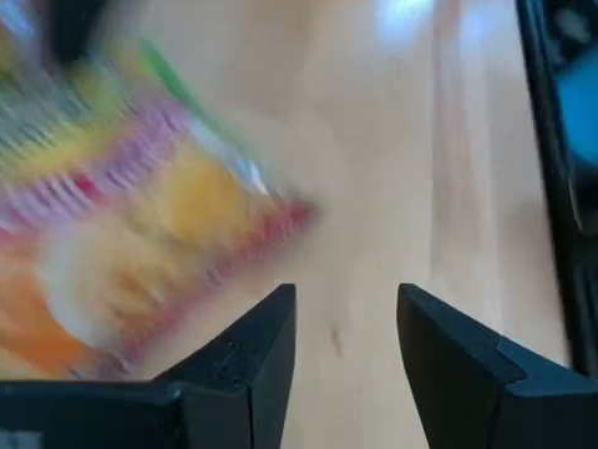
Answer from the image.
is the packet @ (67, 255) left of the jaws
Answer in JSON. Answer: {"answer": true}
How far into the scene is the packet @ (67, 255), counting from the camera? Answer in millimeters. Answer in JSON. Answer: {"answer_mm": 163}
